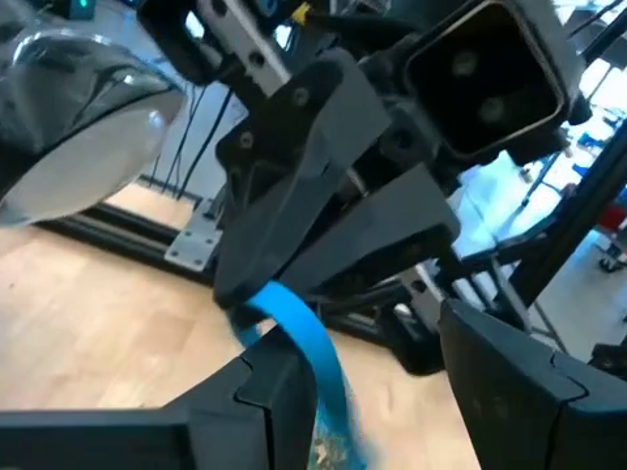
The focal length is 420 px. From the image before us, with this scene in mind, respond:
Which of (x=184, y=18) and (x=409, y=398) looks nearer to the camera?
(x=184, y=18)

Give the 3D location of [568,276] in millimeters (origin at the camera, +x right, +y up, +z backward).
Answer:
(2385, -384, -3780)

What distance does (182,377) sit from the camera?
1.414 feet

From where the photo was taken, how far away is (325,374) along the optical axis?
85 millimetres

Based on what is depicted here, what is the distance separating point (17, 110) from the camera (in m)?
0.219

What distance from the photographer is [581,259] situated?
14.417ft

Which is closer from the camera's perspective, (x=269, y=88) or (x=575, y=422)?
(x=575, y=422)

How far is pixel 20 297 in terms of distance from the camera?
440 mm

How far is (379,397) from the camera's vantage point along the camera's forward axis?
507 mm

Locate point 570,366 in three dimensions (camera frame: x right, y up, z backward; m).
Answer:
(0.042, -0.021, -0.065)

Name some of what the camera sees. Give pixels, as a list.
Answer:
- band (303, 332)

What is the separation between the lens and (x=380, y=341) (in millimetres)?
587

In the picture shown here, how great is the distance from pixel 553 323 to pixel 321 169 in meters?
3.244

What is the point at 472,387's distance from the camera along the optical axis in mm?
84

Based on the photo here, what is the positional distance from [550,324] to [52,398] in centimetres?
308.7

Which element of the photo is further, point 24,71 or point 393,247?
point 24,71

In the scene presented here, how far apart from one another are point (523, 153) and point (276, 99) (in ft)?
0.294

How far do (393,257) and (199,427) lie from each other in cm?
10.6
